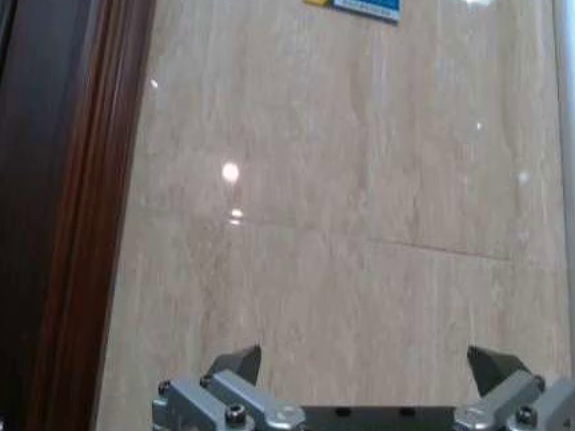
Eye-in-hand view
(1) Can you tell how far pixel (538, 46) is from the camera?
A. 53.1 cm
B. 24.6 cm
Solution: A
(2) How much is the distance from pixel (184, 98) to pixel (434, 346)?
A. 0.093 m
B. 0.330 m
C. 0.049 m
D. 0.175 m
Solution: B
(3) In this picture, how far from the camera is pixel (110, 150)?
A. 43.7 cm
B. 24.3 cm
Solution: A
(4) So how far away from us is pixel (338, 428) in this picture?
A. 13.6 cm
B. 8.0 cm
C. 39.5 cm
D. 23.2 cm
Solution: A
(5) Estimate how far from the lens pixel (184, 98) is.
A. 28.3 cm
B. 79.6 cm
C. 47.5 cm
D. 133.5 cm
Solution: C
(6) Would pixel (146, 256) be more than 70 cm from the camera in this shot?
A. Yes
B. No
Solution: B
